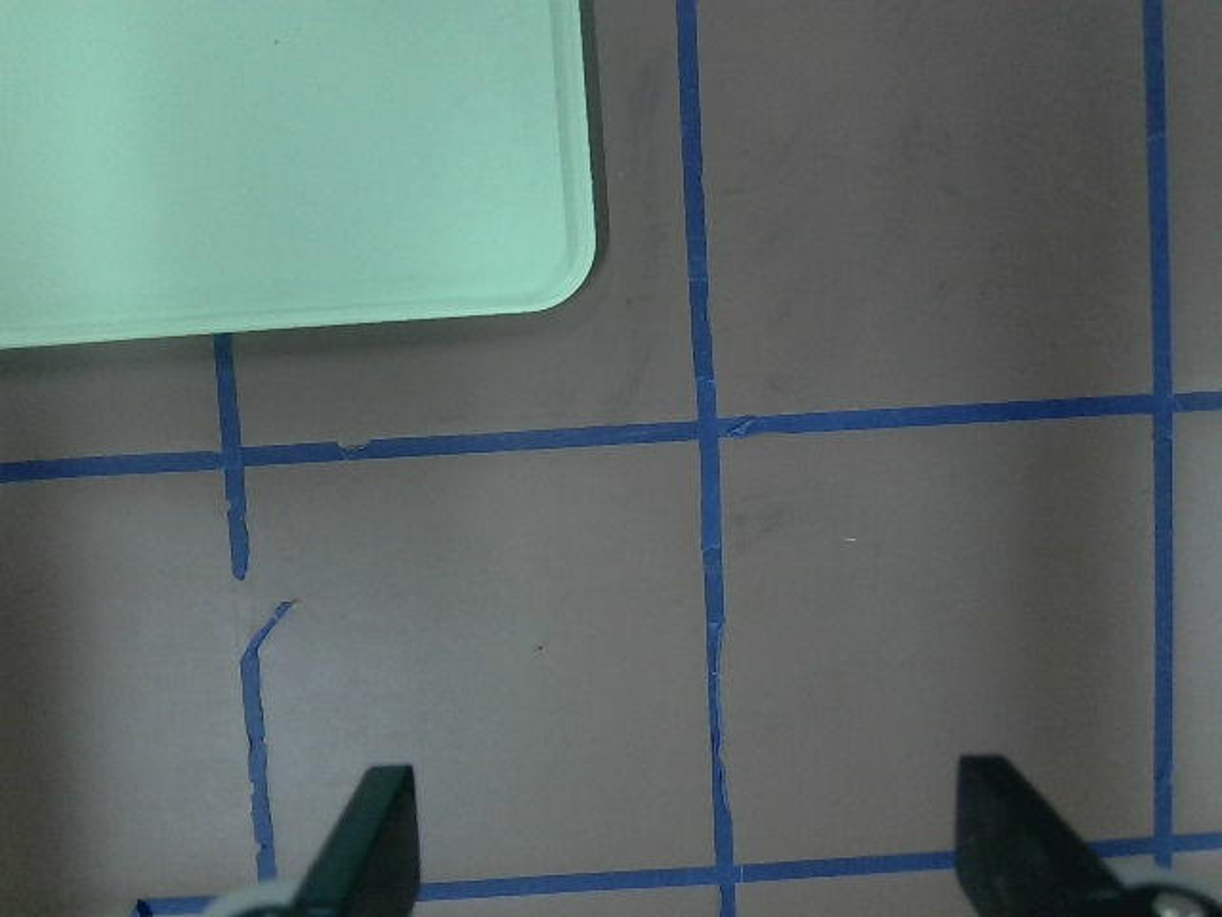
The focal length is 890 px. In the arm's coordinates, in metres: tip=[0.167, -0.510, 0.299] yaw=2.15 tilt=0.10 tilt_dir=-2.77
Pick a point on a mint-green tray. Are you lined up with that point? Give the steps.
Mint-green tray: at (222, 163)
Where the gripper would land: (632, 568)
Gap right in the picture ~ -0.199 m
Gap up in the picture ~ 0.209 m
Picture right, in the arm's axes = (cos(yaw), sin(yaw)) = (cos(2.15), sin(2.15)) = (-0.547, 0.837)
Picture up, in the arm's axes = (-sin(yaw), cos(yaw)) = (-0.837, -0.547)
Move = gap right * picture right + gap up * picture up = -0.199 * (-0.547, 0.837) + 0.209 * (-0.837, -0.547) = (-0.066, -0.281) m
Goal = tip + move = (0.167, -0.510) + (-0.066, -0.281) = (0.101, -0.791) m
Length of the move = sqrt((-0.066)**2 + (-0.281)**2) = 0.289 m
Lined up (within 0.02 m)? 0.289 >= 0.02, so no
